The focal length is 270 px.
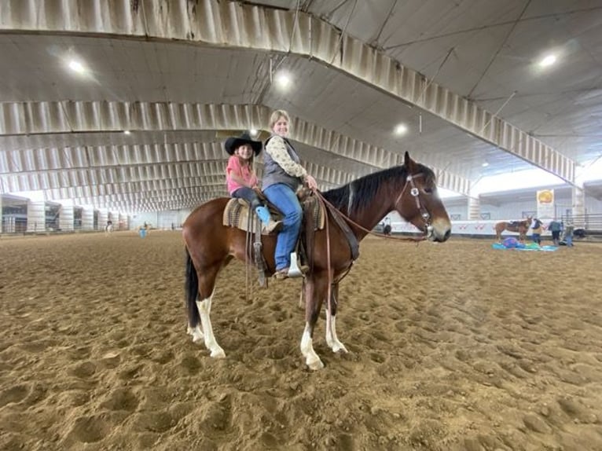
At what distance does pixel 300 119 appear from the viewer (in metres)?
13.4

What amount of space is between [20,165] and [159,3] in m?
18.7

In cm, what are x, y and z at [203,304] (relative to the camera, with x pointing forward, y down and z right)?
(277, 82, -101)

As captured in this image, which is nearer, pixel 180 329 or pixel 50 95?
pixel 180 329

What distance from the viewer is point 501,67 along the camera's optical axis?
849 cm

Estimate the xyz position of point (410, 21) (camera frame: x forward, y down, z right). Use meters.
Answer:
(6.71, -5.10, 2.74)

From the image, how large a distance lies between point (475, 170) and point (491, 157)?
3736 millimetres

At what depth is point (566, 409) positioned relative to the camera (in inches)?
71.6

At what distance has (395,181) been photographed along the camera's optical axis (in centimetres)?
264

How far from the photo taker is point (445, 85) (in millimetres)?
9734

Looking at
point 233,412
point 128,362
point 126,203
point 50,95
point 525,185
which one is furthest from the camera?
point 126,203

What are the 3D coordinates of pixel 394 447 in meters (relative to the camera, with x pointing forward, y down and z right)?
(1.51, 1.25, 0.52)

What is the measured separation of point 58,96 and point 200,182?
21127 mm

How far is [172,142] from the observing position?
51.8 feet

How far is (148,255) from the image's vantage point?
1045cm

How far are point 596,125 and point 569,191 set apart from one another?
57.3ft

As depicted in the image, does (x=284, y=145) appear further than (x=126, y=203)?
No

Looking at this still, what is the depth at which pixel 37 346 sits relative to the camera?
2740mm

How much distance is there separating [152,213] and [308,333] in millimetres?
69451

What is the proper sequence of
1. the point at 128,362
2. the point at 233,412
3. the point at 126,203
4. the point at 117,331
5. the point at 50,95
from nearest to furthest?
the point at 233,412, the point at 128,362, the point at 117,331, the point at 50,95, the point at 126,203

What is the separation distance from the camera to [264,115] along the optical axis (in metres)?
12.6

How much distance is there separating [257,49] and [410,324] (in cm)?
668

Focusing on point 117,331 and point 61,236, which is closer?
point 117,331
